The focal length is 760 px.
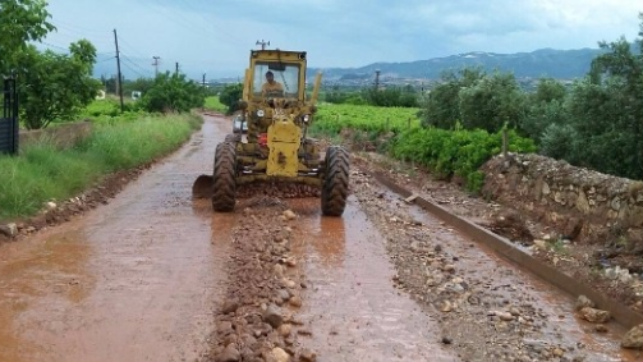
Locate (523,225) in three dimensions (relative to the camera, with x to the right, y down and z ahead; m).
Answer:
(3.09, 0.68, 11.71)

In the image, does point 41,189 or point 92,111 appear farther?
point 92,111

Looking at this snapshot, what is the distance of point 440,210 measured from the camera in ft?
45.7

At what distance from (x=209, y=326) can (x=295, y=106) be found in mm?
7880

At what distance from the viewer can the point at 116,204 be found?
14225 mm

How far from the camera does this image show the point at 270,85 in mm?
14573

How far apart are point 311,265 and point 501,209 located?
5.59 meters

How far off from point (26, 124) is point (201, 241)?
13.7 meters

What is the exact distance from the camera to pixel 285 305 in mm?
7513

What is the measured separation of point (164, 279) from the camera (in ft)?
27.4

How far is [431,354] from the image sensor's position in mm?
6332

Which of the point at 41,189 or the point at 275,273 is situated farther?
the point at 41,189

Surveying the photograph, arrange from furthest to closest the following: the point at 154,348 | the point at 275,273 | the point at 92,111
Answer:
the point at 92,111 → the point at 275,273 → the point at 154,348

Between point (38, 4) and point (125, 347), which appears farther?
point (38, 4)

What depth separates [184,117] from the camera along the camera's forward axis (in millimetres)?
48413

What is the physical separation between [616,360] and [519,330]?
884 millimetres

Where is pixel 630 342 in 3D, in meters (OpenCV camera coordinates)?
(2.72, 1.41, 6.75)

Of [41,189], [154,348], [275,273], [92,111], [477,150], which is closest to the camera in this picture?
[154,348]

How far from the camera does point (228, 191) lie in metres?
12.8

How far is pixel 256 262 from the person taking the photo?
9065 mm

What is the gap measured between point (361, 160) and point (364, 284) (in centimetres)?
1567

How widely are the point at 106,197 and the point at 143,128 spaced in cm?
1335

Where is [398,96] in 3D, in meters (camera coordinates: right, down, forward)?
(6.73, -7.41, 66.63)
